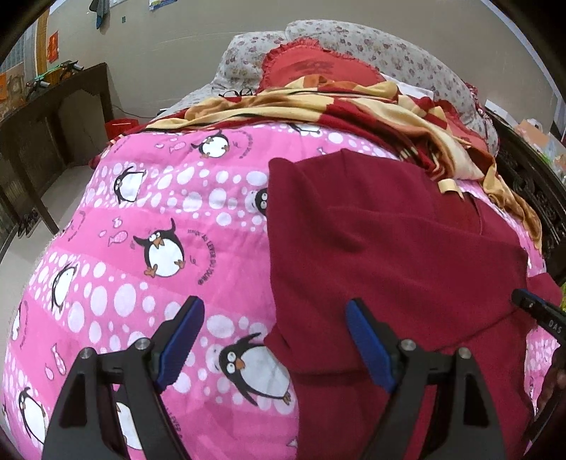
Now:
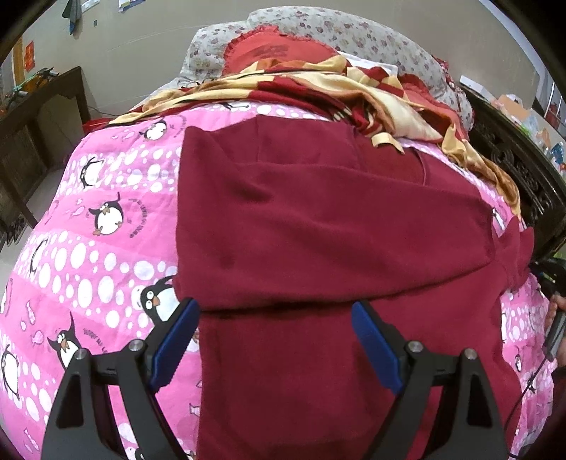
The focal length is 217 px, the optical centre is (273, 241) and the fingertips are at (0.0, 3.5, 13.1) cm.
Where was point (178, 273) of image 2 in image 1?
[268, 332]
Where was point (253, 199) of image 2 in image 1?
[347, 249]
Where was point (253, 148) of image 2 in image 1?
[343, 189]
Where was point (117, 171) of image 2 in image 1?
[168, 191]
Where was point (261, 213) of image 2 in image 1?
[356, 266]
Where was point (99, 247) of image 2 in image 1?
[155, 292]
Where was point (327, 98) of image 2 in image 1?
[395, 133]
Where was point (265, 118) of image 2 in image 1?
[352, 154]
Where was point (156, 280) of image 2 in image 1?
[238, 339]
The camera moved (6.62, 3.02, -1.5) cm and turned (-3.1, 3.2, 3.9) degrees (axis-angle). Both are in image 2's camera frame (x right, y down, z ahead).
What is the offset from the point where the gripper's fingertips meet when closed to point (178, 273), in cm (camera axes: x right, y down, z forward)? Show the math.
Same point in image 1: (268, 332)
Lens distortion: too large to triangulate
Depth by eye ≈ 14.4 cm
Right of the camera ≈ -6.8 cm
Down from the camera ≈ 2.3 cm
Offset = (right, down, depth) − fingertips = (-6.8, 2.3, 14.4) − (0.0, 3.5, 13.1) = (-6.8, -1.2, 1.3) cm
Would closing now pinch that exact spot? no
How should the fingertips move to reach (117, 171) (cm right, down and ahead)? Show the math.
Same point in image 1: (168, 191)
Lens distortion: too large to triangulate
Depth by eye ≈ 19.7 cm
Right of the camera ≈ -18.3 cm
Down from the camera ≈ -8.3 cm
Offset = (right, down, depth) − fingertips = (-18.3, -8.3, 19.7) − (0.0, 3.5, 13.1) = (-18.3, -11.8, 6.6) cm
Would closing now pinch that exact spot? no
